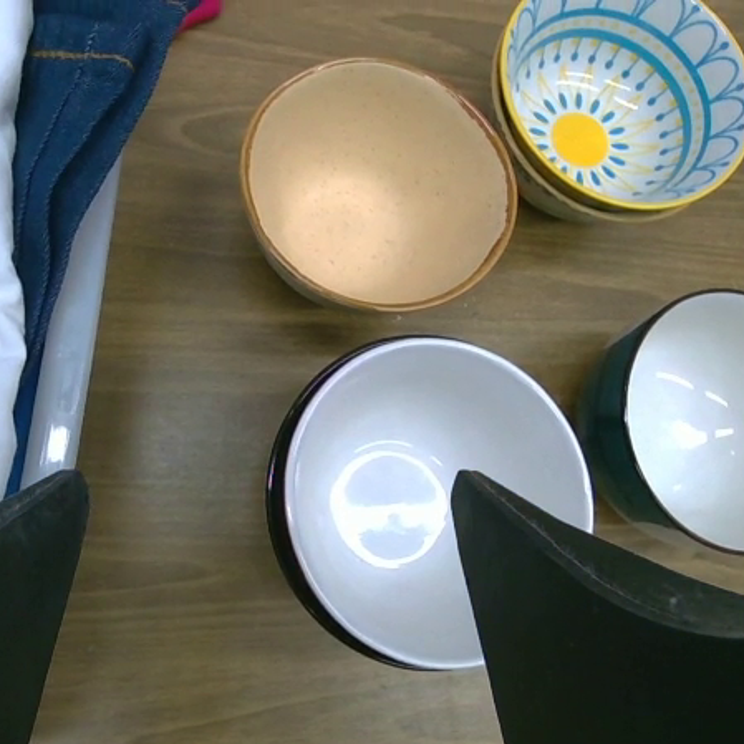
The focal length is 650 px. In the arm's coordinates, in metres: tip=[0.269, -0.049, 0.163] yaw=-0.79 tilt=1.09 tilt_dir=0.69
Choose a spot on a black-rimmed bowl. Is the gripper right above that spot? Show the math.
Black-rimmed bowl: pixel (431, 497)
Going straight down, the gripper lands at: (227, 514)
Offset right in the picture ≈ 0.088 m
Offset up in the picture ≈ 0.006 m
Picture right, in the arm's axes = (cos(yaw), sin(yaw)) = (cos(-0.79), sin(-0.79)) = (0.704, -0.710)
Picture up, in the arm's axes = (-sin(yaw), cos(yaw)) = (0.710, 0.704)
Move = offset right * picture right + offset up * picture up = 0.088 * (0.704, -0.710) + 0.006 * (0.710, 0.704) = (0.066, -0.058) m
Target = tip + move = (0.269, -0.049) + (0.066, -0.058) = (0.335, -0.107) m
Length of the move = sqrt(0.066^2 + (-0.058)^2) = 0.088 m
Lined up (within 0.02 m)? 0.088 >= 0.02, so no
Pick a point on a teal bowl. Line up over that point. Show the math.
Teal bowl: pixel (716, 423)
Going straight down, the gripper lands at: (227, 514)
Offset right in the picture ≈ 0.234 m
Offset up in the picture ≈ 0.043 m
Picture right, in the arm's axes = (cos(yaw), sin(yaw)) = (cos(-0.79), sin(-0.79)) = (0.704, -0.710)
Picture up, in the arm's axes = (-sin(yaw), cos(yaw)) = (0.710, 0.704)
Move = offset right * picture right + offset up * picture up = 0.234 * (0.704, -0.710) + 0.043 * (0.710, 0.704) = (0.195, -0.136) m
Target = tip + move = (0.269, -0.049) + (0.195, -0.136) = (0.464, -0.185) m
Length of the move = sqrt(0.195^2 + (-0.136)^2) = 0.238 m
Lined up before moving (within 0.02 m)? 0.238 >= 0.02, so no
